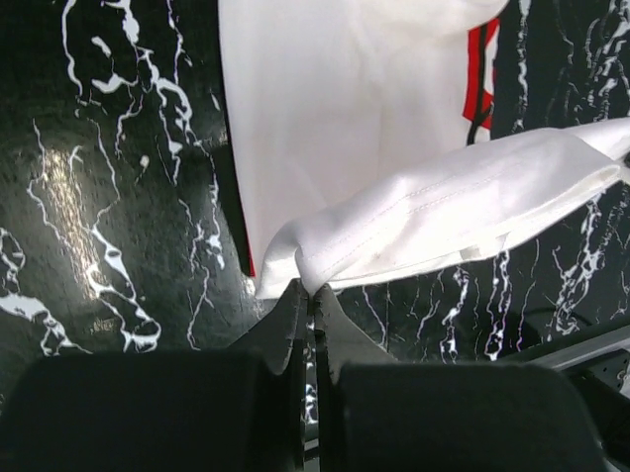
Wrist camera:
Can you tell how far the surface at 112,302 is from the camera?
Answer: ~0.265 m
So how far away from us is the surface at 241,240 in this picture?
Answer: ~0.285 m
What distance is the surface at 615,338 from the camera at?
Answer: ~0.505 m
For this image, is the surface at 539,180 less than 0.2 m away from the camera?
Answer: Yes
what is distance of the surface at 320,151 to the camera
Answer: ~0.283 m
